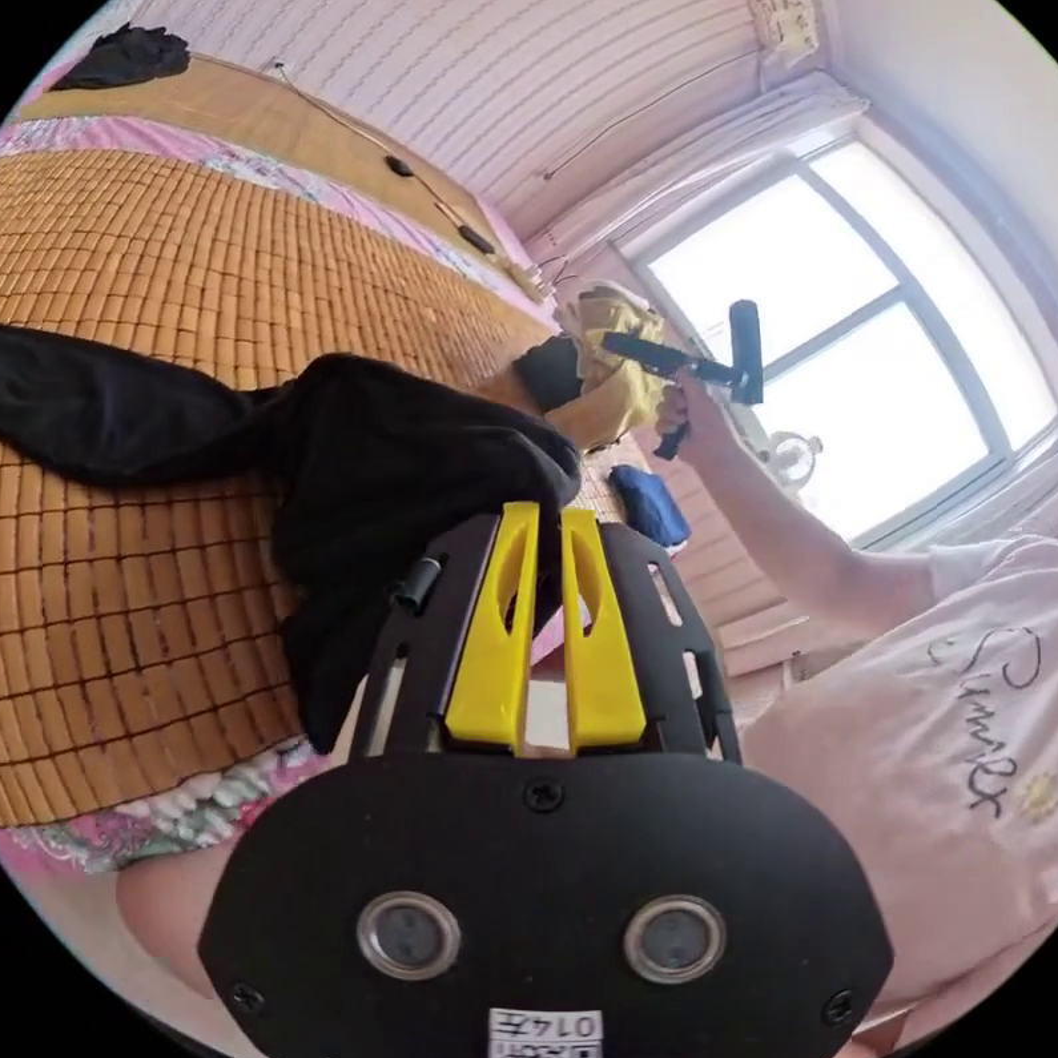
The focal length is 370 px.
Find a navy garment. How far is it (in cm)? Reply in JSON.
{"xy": [648, 503], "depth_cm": 90.9}
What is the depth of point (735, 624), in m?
1.645
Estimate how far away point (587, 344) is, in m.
0.701
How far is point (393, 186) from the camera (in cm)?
78.5
